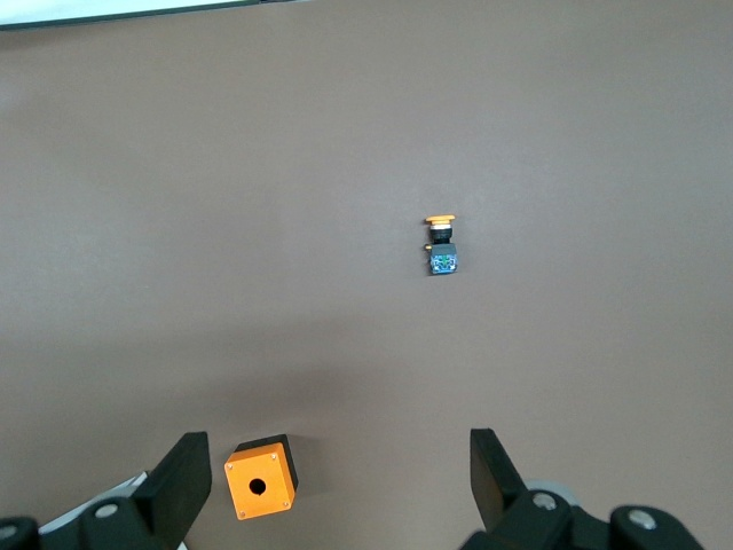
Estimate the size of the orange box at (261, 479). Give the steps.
Real size ≈ 9.3 cm
Edge pixels: (252, 442), (270, 512)
Apparent size = √((270 - 252)² + (512 - 442)²) = 72 px
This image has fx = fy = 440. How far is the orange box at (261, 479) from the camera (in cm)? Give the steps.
Distance = focal length · real size / apparent size = 440 · 9.3 / 72 = 56.8 cm
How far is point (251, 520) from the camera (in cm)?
63.2
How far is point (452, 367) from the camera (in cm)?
61.7
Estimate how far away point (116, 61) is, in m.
0.604
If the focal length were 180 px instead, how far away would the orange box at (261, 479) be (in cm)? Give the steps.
Distance = focal length · real size / apparent size = 180 · 9.3 / 72 = 23.3 cm
